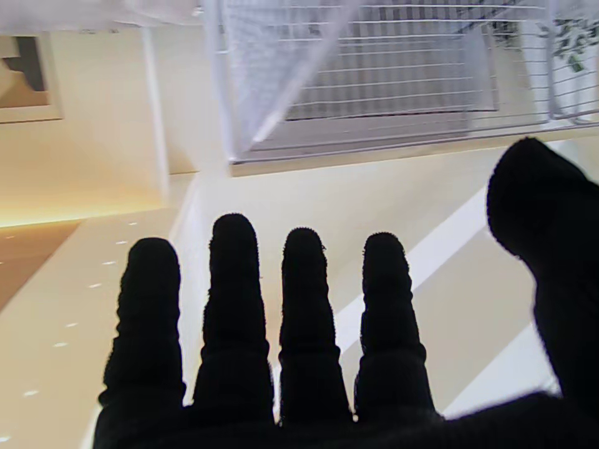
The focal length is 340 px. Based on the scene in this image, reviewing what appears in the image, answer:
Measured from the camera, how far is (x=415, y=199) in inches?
19.52

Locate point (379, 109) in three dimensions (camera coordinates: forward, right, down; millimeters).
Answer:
(481, 115, -164)

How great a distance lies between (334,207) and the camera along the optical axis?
48.3cm

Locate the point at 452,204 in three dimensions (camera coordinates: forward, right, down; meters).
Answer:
(0.503, 0.233, -0.030)

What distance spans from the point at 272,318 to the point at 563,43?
2.340 feet

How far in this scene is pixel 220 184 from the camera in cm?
46.7

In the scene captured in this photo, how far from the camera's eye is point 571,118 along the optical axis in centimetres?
59.4

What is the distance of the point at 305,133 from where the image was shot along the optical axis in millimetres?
473

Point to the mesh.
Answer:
(389,74)

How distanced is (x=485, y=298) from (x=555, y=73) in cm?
43.3

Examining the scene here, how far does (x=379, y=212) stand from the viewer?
489mm

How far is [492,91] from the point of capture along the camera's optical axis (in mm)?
516

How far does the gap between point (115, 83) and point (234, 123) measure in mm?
142

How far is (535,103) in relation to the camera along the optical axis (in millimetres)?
547

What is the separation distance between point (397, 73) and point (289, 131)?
0.18 metres
